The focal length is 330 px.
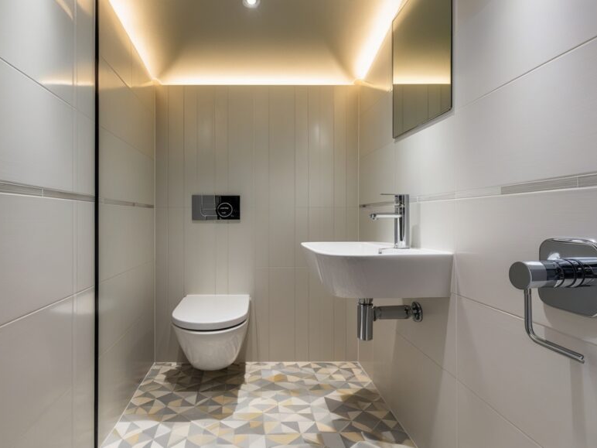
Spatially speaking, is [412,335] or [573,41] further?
[412,335]

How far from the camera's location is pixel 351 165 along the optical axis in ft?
7.53

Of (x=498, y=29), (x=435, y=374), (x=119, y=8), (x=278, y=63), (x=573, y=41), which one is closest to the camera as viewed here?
(x=573, y=41)

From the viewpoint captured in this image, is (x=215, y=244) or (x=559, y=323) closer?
(x=559, y=323)

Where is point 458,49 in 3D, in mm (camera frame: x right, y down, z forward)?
(562, -620, 1206)

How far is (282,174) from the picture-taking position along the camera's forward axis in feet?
7.40

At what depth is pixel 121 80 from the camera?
160cm

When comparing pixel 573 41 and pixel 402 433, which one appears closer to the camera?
pixel 573 41

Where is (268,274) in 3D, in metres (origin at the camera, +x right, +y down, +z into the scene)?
(-0.21, 0.35, 2.25)

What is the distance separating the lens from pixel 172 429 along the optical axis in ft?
4.96

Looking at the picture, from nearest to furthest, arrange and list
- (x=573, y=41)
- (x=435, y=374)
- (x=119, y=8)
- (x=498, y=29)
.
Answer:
(x=573, y=41) < (x=498, y=29) < (x=435, y=374) < (x=119, y=8)

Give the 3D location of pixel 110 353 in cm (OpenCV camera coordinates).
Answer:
(-88, 61, 147)

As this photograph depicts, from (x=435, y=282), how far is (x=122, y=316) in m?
1.47

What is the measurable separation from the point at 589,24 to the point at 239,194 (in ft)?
5.95

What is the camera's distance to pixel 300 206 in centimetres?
227

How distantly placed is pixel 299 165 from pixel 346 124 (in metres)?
0.43

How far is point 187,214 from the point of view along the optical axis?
2.19 meters

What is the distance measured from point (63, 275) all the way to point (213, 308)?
90 centimetres

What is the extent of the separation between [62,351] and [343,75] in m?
2.18

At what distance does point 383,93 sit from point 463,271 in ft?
3.73

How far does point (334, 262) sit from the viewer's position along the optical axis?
1.16 m

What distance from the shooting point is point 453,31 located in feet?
4.06

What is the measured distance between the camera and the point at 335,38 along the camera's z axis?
6.61ft
